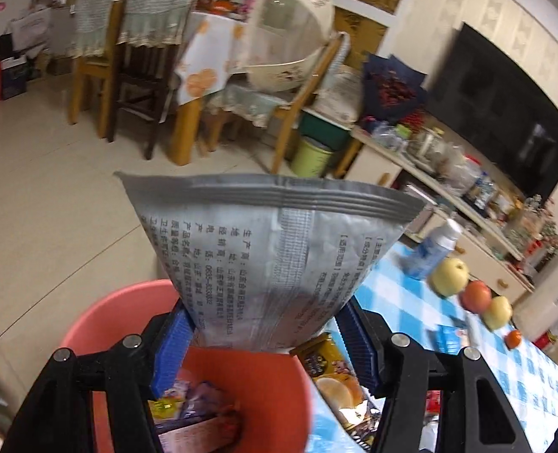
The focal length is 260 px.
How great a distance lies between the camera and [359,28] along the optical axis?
1221 millimetres

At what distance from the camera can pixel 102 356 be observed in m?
0.065

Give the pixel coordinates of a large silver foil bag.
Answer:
[270,252]

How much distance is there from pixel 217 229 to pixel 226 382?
25.9 centimetres

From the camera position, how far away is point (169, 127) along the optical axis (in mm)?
1517

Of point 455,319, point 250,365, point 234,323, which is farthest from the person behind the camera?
point 455,319

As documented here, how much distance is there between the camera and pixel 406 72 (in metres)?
1.224

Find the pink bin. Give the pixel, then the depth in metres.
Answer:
[262, 392], 0.223 metres

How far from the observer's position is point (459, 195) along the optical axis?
4.073ft

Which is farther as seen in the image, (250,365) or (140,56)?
(140,56)

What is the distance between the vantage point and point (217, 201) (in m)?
0.065

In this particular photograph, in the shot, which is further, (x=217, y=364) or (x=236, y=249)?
(x=217, y=364)

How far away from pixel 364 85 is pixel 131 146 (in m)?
1.337

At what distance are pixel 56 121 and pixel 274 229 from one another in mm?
1968

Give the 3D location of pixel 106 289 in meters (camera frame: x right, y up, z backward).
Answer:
(-0.522, -0.196, -0.648)

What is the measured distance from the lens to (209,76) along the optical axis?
0.982m

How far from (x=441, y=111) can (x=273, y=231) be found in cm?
171.4

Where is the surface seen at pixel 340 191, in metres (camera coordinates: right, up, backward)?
(0.016, 0.009, -0.067)

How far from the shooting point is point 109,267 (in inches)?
27.70
